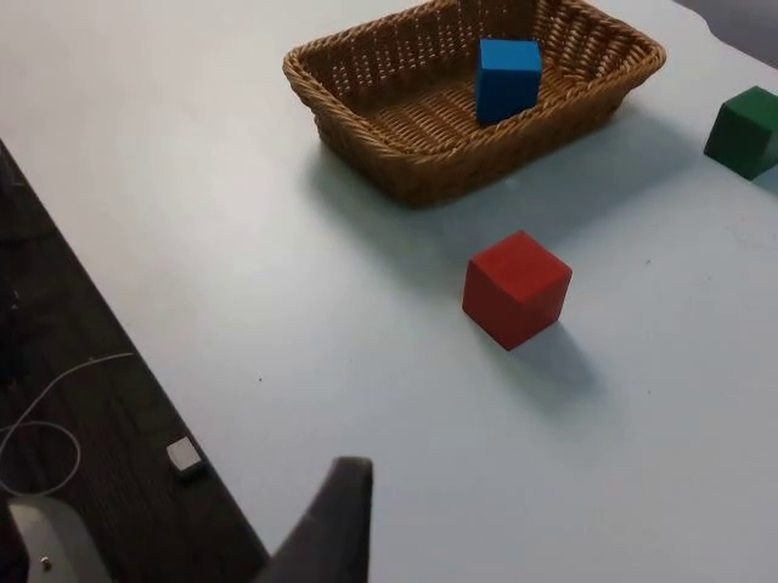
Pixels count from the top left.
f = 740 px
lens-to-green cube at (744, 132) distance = 61.6 cm.
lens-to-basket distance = 52.4 cm.
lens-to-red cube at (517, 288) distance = 46.6 cm.
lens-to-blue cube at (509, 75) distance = 62.3 cm.
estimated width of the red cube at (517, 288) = 7.2 cm.
